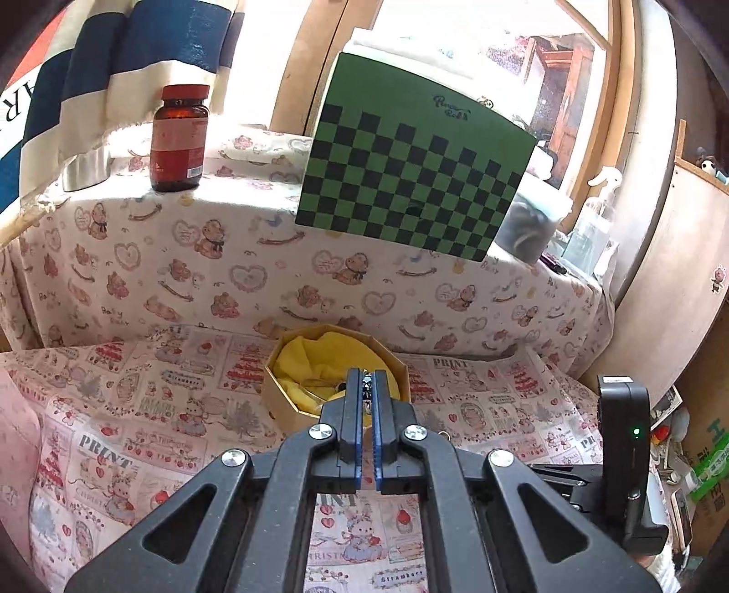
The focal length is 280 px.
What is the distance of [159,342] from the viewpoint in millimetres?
235

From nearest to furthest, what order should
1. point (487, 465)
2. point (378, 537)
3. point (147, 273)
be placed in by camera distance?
point (487, 465), point (378, 537), point (147, 273)

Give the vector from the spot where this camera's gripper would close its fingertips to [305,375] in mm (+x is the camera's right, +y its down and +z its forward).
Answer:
(-51, 29, 112)

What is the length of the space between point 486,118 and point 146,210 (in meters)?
0.29

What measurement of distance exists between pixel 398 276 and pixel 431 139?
0.14m

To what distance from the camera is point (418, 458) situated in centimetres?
7.2

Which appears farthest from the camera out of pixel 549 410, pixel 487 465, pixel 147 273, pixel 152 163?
pixel 549 410

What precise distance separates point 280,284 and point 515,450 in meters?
0.30

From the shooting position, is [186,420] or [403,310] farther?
[403,310]

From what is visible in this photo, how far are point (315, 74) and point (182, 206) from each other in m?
0.24

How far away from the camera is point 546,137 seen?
2.275ft

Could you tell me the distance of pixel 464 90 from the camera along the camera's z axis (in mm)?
174

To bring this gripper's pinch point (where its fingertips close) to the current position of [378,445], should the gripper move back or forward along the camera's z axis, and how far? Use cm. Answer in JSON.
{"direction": "back", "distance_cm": 5.5}

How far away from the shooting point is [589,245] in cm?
35.8

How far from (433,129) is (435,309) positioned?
0.640 feet

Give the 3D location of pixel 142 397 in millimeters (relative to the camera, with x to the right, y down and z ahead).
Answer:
(-195, 82, 180)

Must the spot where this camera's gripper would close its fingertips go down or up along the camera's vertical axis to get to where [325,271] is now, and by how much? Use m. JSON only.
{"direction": "up", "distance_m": 0.065}

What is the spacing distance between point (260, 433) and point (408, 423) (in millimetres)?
163

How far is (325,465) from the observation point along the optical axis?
70mm

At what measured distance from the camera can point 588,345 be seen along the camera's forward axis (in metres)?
0.43

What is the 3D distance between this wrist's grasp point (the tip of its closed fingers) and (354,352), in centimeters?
13.9

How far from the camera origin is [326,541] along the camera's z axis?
136mm

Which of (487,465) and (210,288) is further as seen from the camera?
(210,288)

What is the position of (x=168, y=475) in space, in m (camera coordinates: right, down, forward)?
(-0.141, 0.123, 0.138)

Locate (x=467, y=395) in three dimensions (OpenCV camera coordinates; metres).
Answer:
(0.121, 0.106, 0.298)

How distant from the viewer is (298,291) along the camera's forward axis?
10.40 inches

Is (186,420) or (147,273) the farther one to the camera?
(147,273)
